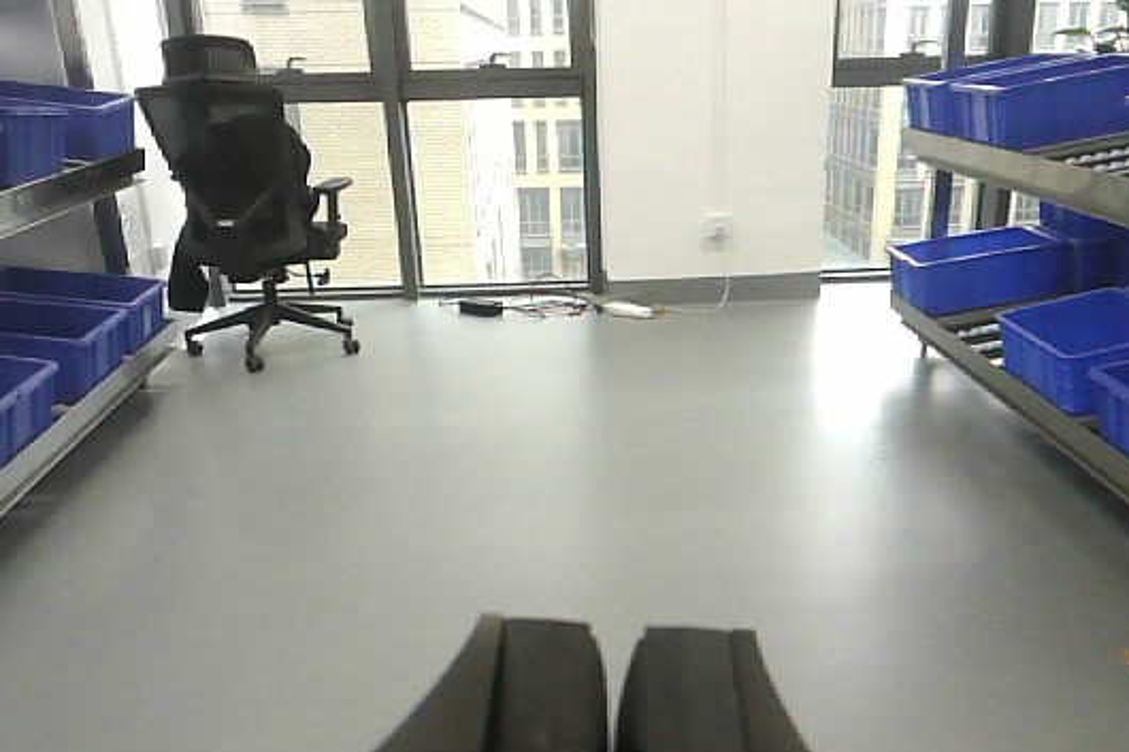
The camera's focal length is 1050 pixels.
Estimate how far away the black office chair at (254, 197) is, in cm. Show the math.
Real size ≈ 57.6 cm
Opposite edges: (186, 208), (349, 184)
Size in the image = √((349 − 186)² + (208 − 184)²) = 165 px
Distance = focal length × real size ÷ size in the image = 1050 × 57.6 ÷ 165 = 366.5 cm
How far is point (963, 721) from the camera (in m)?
1.693
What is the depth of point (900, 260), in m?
3.413
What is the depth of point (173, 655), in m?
1.927
